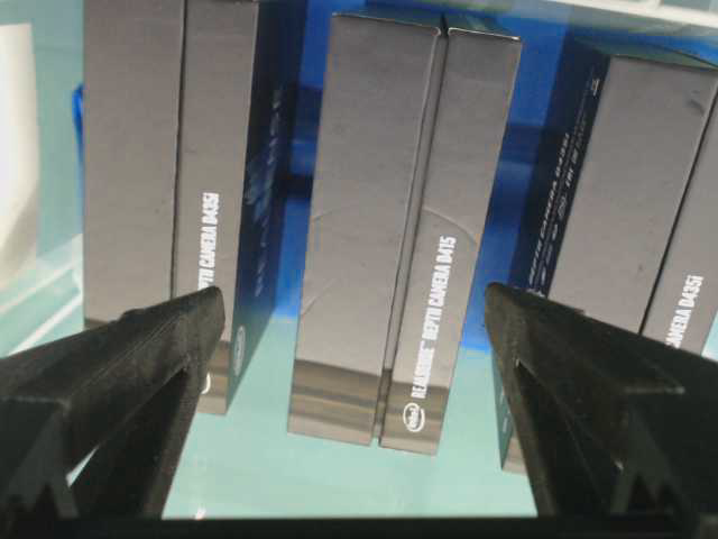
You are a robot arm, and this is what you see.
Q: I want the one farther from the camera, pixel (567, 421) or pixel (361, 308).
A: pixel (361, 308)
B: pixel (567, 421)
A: A: pixel (361, 308)
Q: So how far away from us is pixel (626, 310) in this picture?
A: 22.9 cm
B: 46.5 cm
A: A: 22.9 cm
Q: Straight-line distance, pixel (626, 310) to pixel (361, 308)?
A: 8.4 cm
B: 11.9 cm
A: A: 8.4 cm
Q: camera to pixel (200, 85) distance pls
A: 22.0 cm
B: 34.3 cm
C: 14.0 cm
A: A: 22.0 cm
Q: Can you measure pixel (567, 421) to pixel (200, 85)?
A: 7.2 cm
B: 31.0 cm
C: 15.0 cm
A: C: 15.0 cm
